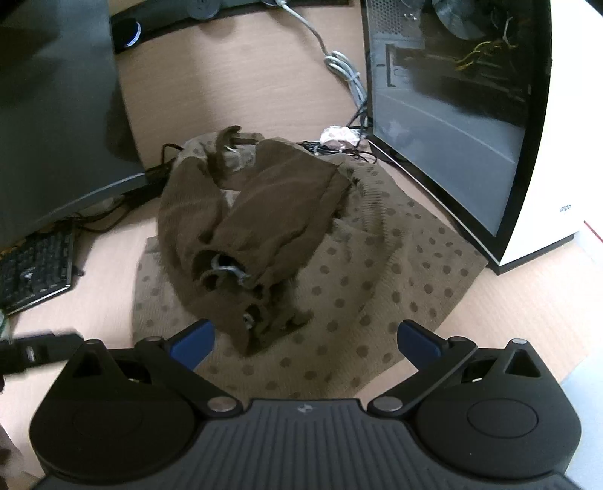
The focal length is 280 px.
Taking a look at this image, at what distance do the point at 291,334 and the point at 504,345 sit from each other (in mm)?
192

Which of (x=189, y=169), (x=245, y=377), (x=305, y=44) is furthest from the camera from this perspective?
(x=305, y=44)

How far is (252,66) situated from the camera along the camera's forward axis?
0.41 m

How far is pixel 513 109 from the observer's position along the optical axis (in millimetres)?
165

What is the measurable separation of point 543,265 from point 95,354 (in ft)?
1.31

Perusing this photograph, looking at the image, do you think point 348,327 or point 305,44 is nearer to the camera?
point 348,327

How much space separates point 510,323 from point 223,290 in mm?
264

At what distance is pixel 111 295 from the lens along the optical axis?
295 millimetres

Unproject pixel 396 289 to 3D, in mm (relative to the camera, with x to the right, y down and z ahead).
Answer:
(71, 25, 208)

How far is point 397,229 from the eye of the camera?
24.7 cm

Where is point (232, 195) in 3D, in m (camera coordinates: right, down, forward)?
(-0.099, -0.085, 0.372)

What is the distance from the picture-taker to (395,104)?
0.37 m

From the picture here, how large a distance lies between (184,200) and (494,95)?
1.204 feet

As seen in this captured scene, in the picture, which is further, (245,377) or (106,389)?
(245,377)

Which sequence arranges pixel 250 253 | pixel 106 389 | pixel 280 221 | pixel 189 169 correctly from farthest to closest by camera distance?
pixel 189 169
pixel 280 221
pixel 250 253
pixel 106 389

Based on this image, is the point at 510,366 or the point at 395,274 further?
the point at 395,274

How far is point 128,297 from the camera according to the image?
28.9 centimetres

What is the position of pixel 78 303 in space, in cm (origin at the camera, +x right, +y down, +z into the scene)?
(-30.8, 6.4, 28.6)

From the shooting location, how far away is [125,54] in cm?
32.5

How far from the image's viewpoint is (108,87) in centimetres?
22.6

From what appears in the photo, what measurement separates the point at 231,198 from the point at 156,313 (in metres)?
0.18

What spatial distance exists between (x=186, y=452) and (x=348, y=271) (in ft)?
0.75

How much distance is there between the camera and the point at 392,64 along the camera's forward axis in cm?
33.0
